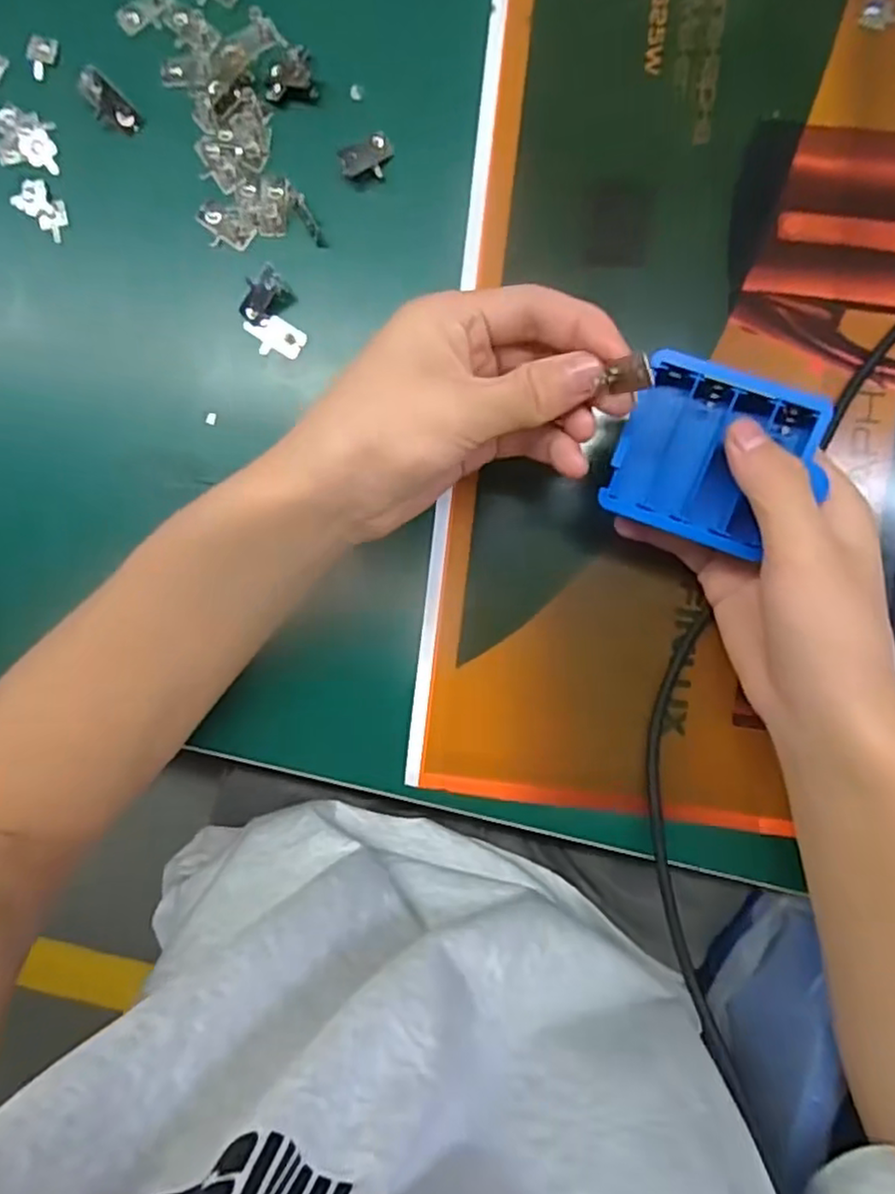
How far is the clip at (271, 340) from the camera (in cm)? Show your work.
Endpoints: (243, 321), (298, 357)
Real span ≈ 3.2 cm
Span in pixels = √((298 − 243)² + (357 − 321)²) = 66 px
Focal length ≈ 680 px
Depth = focal length × real span / span in pixels = 680 × 3.2 / 66 = 33.0 cm
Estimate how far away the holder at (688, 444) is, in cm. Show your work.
Endpoints: (623, 425), (826, 497)
Real span ≈ 8.5 cm
Span in pixels = √((826 − 623)² + (497 − 425)²) = 215 px
Depth = focal length × real span / span in pixels = 680 × 8.5 / 215 = 26.9 cm
